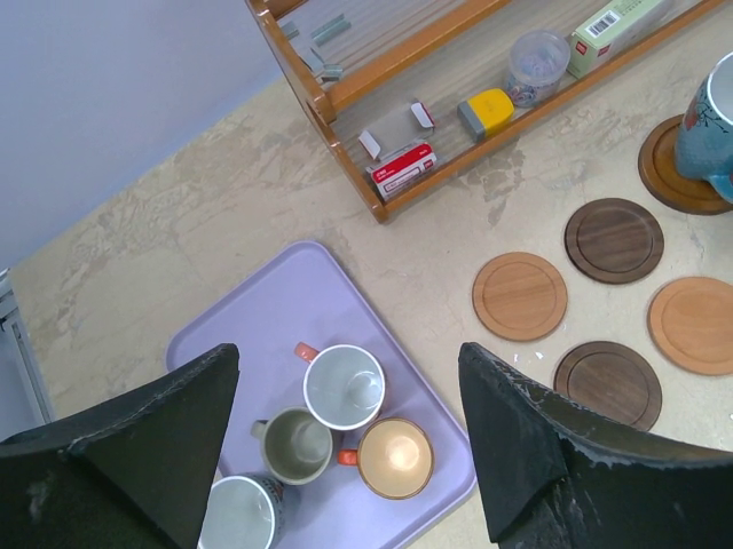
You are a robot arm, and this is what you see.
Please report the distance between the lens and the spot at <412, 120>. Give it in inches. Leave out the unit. 20.1
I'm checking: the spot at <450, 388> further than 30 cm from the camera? yes
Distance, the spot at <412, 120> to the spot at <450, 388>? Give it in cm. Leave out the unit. 30.0
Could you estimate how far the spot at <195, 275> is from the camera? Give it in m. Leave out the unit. 0.527
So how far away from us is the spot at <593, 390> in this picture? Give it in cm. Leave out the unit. 40.0
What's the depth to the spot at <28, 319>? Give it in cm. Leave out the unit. 55.9
